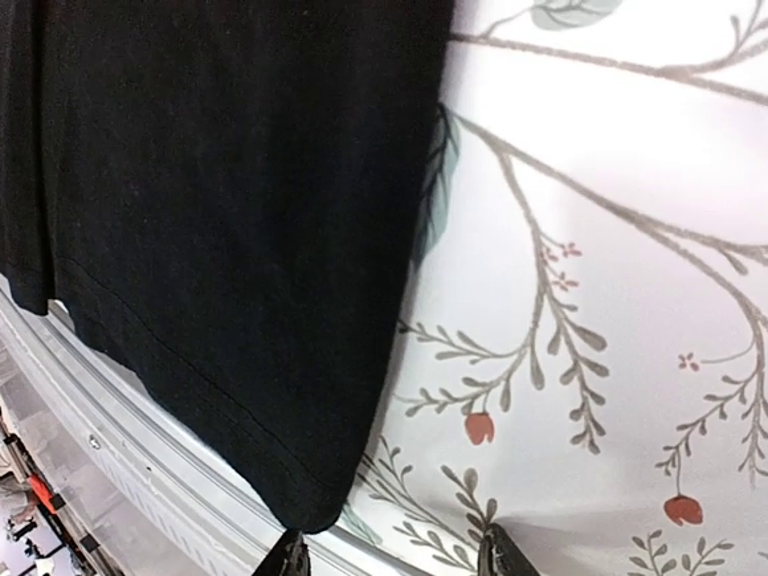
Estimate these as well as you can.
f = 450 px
(1) Is the gripper lined up with the black cloth at (208, 164) to within 0.04 meters?
Solution: no
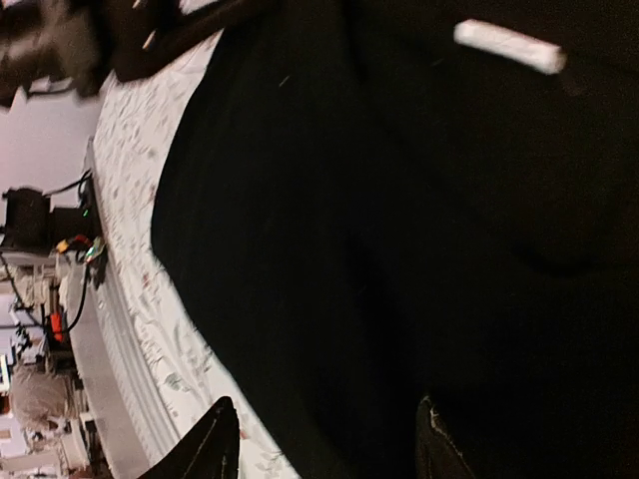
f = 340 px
(2) Is the gripper lined up with the black cloth at (395, 217) to within 0.04 meters?
Solution: no
